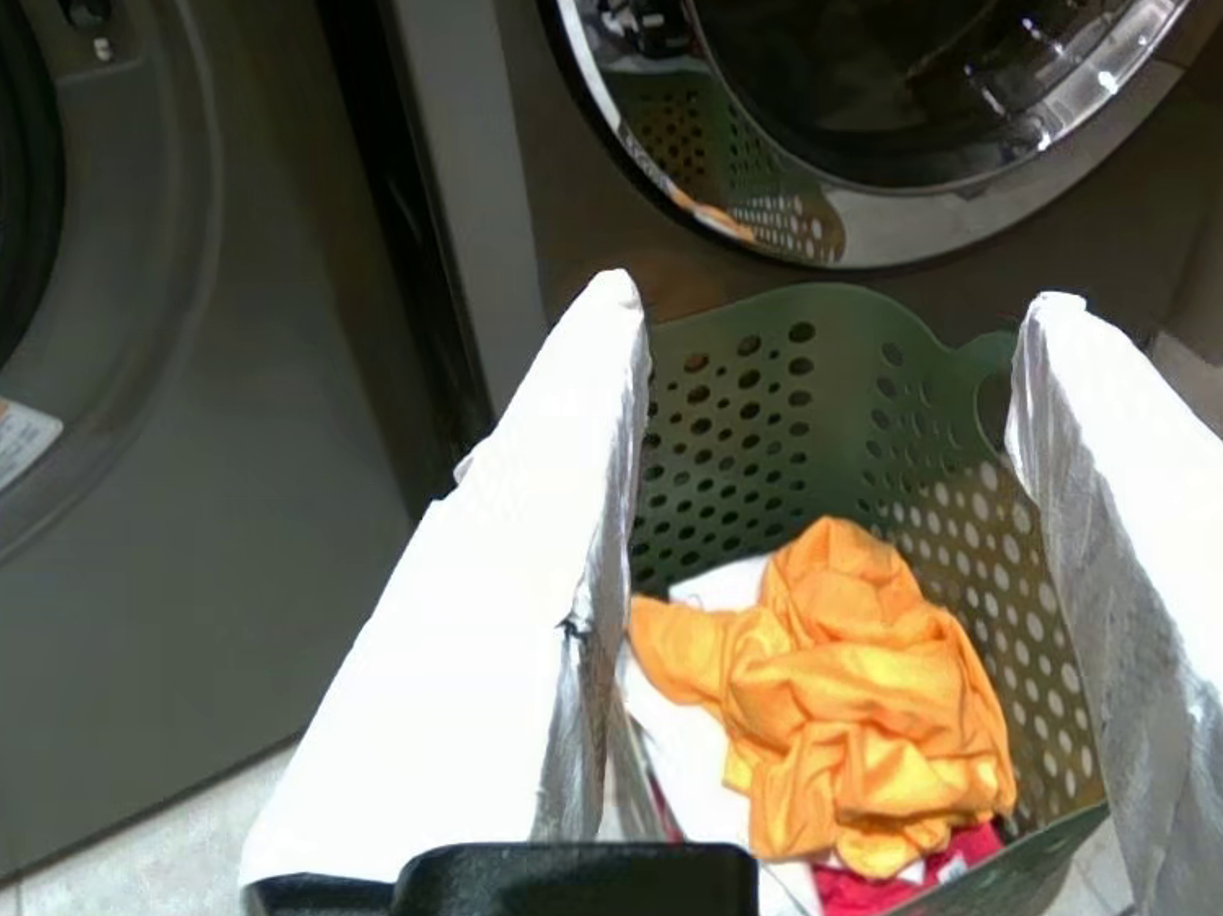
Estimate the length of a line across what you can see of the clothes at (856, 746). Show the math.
True size ≈ 20.8 cm
Edge pixels: (761, 574), (917, 857)
Size in pixels = √((917 − 761)² + (857 − 574)²) = 323 px
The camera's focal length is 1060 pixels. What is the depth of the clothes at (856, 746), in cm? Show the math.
Distance = focal length × true size ÷ size in pixels = 1060 × 20.8 ÷ 323 = 68.3 cm
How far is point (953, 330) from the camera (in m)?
0.831
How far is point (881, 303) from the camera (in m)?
0.712
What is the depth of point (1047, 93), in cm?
72.1
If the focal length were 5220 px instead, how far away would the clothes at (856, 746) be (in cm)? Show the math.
Distance = focal length × true size ÷ size in pixels = 5220 × 20.8 ÷ 323 = 336.1 cm
